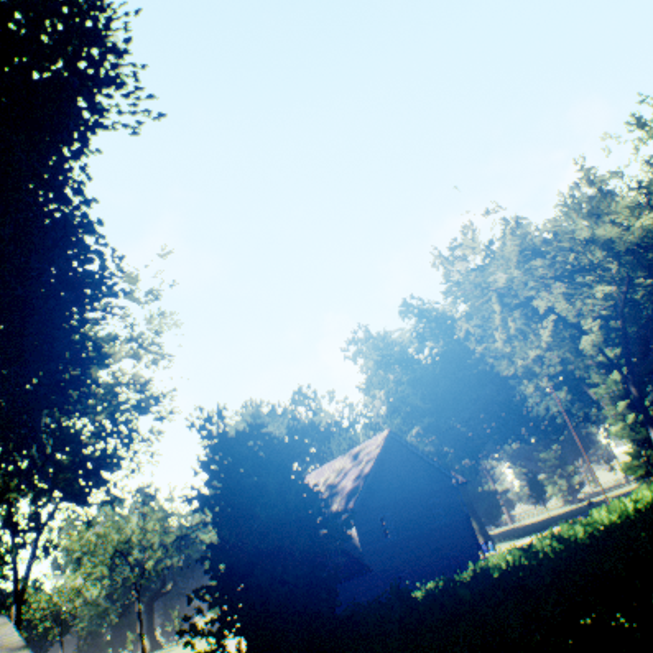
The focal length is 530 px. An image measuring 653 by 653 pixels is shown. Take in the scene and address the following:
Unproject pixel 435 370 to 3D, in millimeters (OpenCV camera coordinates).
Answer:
(15907, 6265, 77266)

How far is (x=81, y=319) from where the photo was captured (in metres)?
20.4

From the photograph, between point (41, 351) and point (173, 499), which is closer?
point (41, 351)

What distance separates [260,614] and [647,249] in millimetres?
33459

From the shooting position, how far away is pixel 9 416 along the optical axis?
1742 centimetres

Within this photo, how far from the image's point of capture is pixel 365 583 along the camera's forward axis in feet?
108

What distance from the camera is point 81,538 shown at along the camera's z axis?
78.8m

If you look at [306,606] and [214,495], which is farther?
[214,495]

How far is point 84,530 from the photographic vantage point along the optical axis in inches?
2979

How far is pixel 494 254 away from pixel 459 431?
50.7 metres

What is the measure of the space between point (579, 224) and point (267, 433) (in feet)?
80.3

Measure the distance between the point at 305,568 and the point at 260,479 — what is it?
2.47 metres

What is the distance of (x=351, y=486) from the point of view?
3678 centimetres

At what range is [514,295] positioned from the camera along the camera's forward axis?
34.0 meters

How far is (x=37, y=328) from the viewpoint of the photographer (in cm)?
1629

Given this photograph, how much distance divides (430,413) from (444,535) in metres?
42.4

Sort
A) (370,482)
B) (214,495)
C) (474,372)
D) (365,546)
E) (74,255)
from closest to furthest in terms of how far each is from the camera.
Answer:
1. (214,495)
2. (74,255)
3. (365,546)
4. (370,482)
5. (474,372)

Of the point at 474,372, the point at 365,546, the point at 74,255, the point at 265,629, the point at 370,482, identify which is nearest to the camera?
the point at 265,629

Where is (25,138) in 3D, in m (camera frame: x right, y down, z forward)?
(-5.65, -3.54, 9.81)

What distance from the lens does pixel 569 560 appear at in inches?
404

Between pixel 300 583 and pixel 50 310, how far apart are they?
10.5m

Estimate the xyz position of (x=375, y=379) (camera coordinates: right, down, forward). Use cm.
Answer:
(727, 744, 7767)

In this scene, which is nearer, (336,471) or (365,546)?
(365,546)
